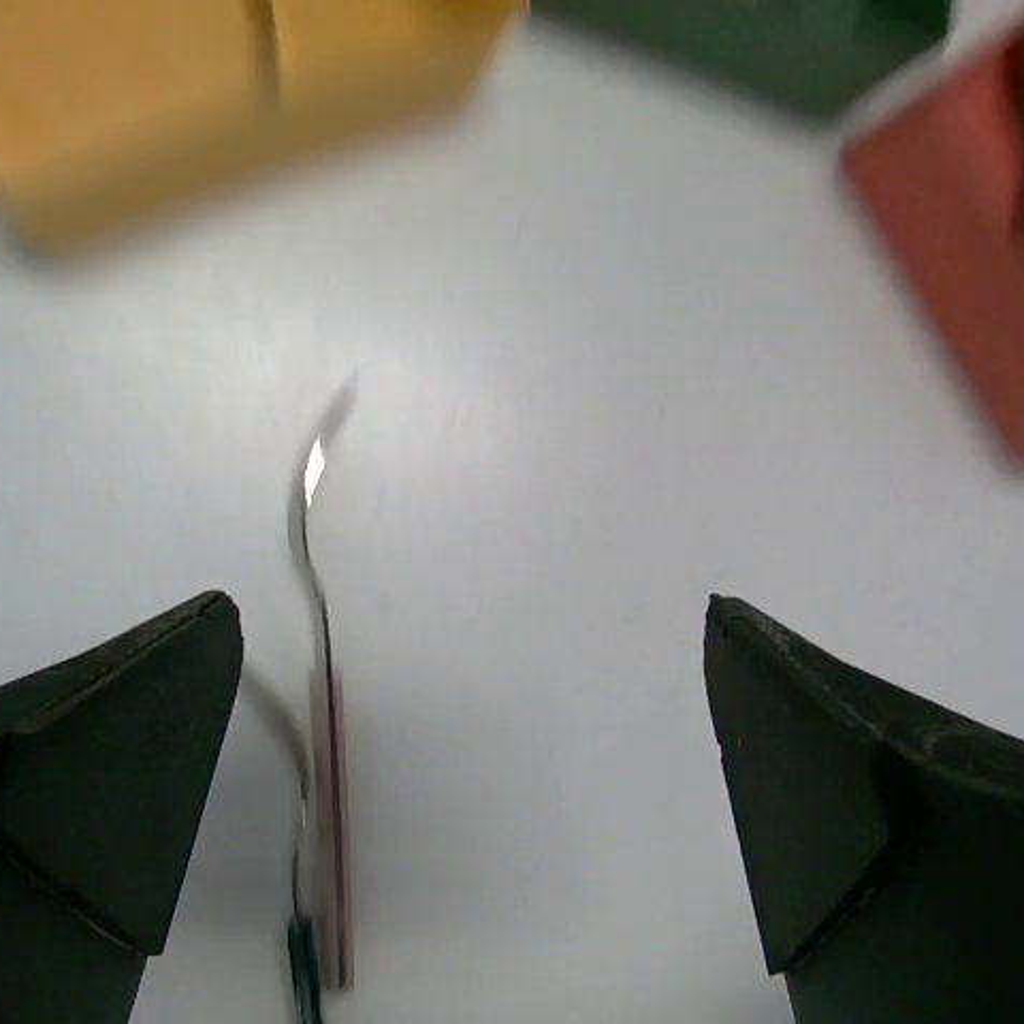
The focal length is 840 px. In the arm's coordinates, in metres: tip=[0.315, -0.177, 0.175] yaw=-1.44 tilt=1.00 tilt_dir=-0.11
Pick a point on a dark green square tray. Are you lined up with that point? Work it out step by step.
Dark green square tray: at (809, 54)
Where the gripper would land if lowered straight down: (334, 598)
Gap right in the picture ~ 0.175 m
Gap up in the picture ~ 0.214 m
Picture right, in the arm's axes = (cos(yaw), sin(yaw)) = (cos(-1.44), sin(-1.44)) = (0.130, -0.991)
Picture up, in the arm's axes = (-sin(yaw), cos(yaw)) = (0.991, 0.130)
Move = gap right * picture right + gap up * picture up = 0.175 * (0.130, -0.991) + 0.214 * (0.991, 0.130) = (0.235, -0.146) m
New position = tip + move = (0.315, -0.177) + (0.235, -0.146) = (0.550, -0.323) m
Length of the move = sqrt(0.235**2 + (-0.146)**2) = 0.277 m
Lined up (within 0.02 m)? 0.277 >= 0.02, so no
